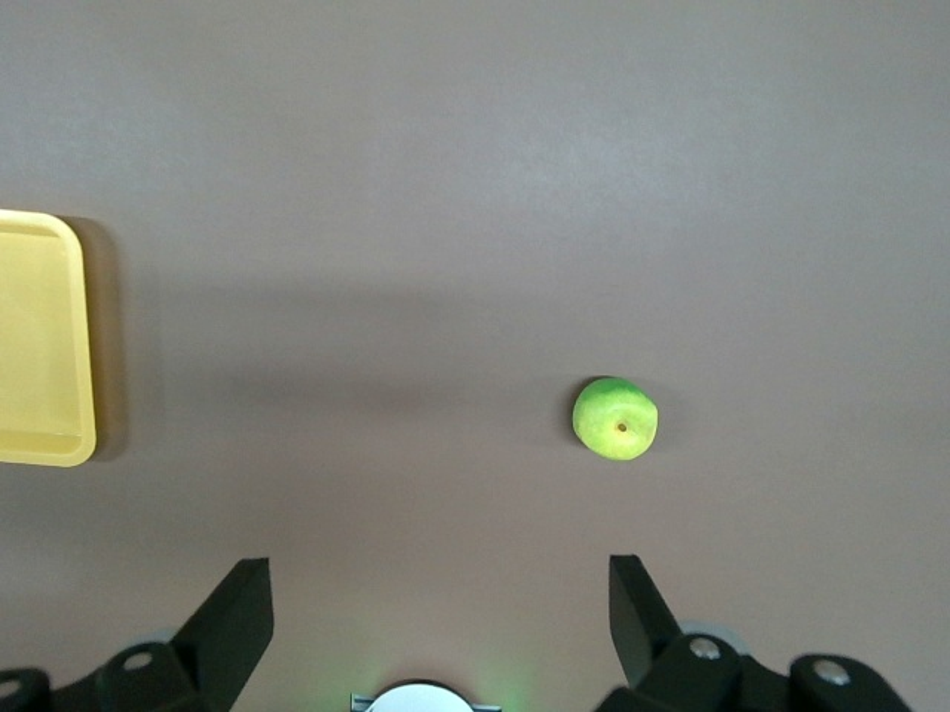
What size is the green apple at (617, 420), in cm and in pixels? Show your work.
Physical size ≈ 8.2 cm
Edge pixels: (579, 395), (650, 442)
Size in pixels = √((650 - 579)² + (442 - 395)²) = 85 px
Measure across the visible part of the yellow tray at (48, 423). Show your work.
Physical size ≈ 25.9 cm
Edge pixels: (47, 215), (47, 463)
Size in pixels = 463 - 215 = 248 px
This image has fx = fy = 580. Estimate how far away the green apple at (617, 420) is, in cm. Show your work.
Depth = focal length · physical size / size in pixels = 580 · 8.2 / 85 = 56.0 cm
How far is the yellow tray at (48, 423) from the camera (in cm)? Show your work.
Depth = focal length · physical size / size in pixels = 580 · 25.9 / 248 = 60.6 cm
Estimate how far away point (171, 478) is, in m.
0.639
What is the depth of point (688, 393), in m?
0.605
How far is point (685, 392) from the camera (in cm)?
60.5
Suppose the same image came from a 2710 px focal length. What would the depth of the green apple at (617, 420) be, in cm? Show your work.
Depth = focal length · physical size / size in pixels = 2710 · 8.2 / 85 = 261.4 cm
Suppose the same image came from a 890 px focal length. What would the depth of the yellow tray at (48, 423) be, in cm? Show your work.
Depth = focal length · physical size / size in pixels = 890 · 25.9 / 248 = 92.9 cm
